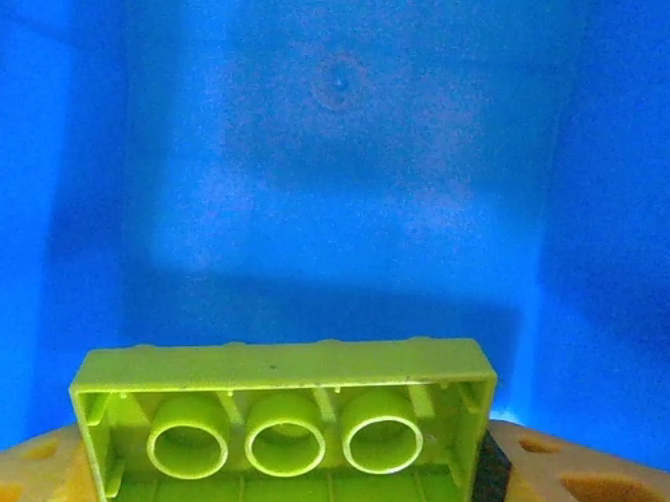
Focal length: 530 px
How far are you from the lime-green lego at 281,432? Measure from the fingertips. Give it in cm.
0.5 cm

